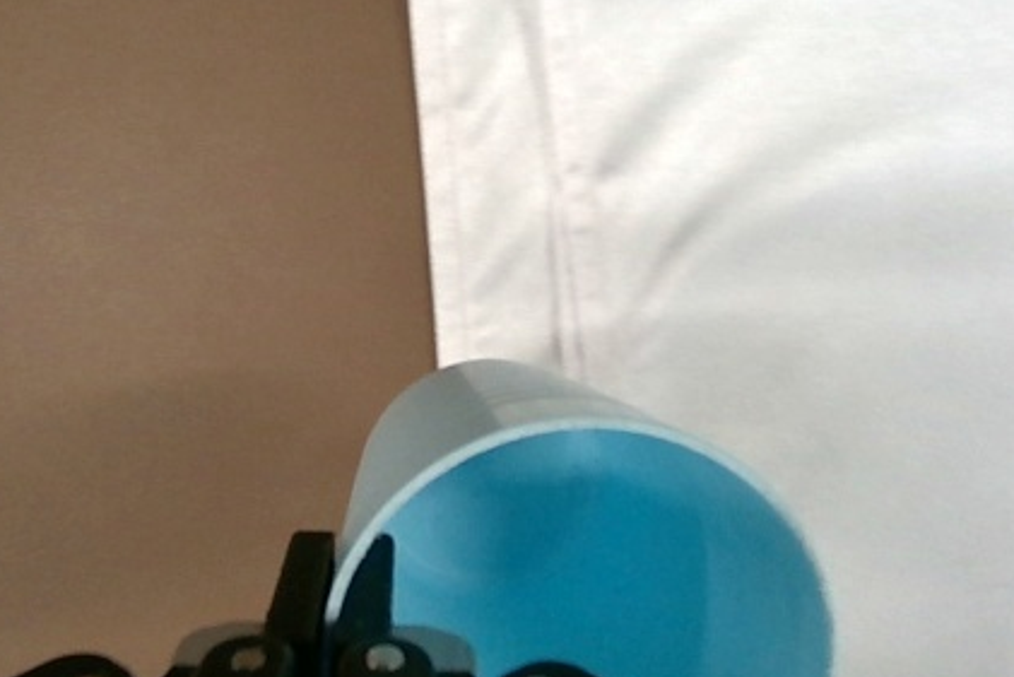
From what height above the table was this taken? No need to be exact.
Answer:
approximately 33 centimetres
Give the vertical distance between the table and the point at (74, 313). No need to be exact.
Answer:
approximately 0 centimetres
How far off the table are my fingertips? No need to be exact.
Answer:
approximately 17 centimetres
